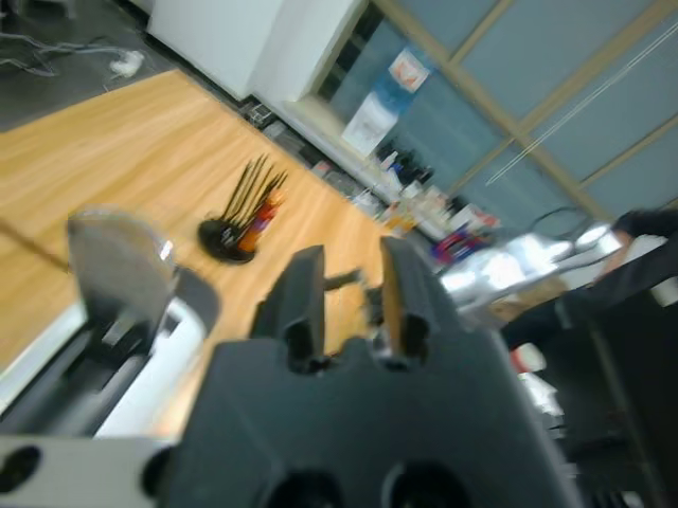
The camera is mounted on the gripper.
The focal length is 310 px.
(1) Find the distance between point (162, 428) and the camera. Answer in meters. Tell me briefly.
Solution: Looks like 0.39 m.
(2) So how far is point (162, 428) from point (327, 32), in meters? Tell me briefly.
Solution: They're about 2.22 m apart.
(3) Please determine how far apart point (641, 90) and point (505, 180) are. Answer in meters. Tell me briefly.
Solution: Around 0.99 m.
